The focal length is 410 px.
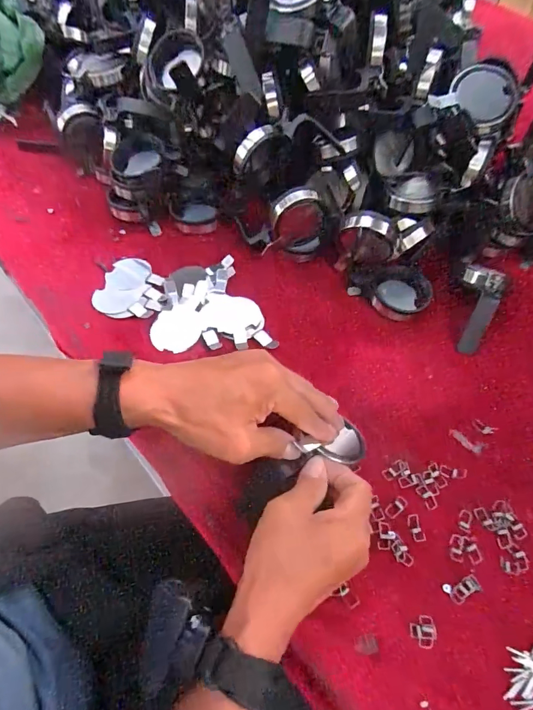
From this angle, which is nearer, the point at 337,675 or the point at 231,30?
the point at 337,675

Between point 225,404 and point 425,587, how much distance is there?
232mm

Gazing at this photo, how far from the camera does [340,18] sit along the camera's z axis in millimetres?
457

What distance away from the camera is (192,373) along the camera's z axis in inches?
11.92

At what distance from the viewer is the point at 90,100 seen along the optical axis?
576mm

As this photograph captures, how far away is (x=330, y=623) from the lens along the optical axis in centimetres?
30.2

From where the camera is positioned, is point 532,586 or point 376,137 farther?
point 376,137

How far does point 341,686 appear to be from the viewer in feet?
0.924

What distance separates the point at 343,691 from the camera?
280 mm

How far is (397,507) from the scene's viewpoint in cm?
35.6

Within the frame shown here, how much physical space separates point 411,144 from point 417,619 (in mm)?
506

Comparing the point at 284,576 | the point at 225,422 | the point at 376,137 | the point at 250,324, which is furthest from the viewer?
the point at 376,137

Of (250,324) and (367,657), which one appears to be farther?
(250,324)

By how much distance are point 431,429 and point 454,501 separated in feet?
0.246

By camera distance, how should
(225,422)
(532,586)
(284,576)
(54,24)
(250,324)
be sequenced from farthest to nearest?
(54,24)
(250,324)
(532,586)
(225,422)
(284,576)

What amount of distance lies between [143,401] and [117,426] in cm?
3.5

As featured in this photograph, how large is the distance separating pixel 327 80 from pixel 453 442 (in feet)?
1.376

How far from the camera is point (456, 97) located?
468 mm

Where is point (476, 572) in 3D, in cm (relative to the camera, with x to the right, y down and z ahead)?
(18.0, 18.8, 32.5)

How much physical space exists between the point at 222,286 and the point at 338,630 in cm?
36.6

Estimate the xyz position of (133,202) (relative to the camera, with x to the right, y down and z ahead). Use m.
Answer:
(-0.168, -0.186, 0.548)

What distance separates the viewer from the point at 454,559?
331 mm

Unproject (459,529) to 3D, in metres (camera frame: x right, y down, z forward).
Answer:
(0.174, 0.159, 0.347)
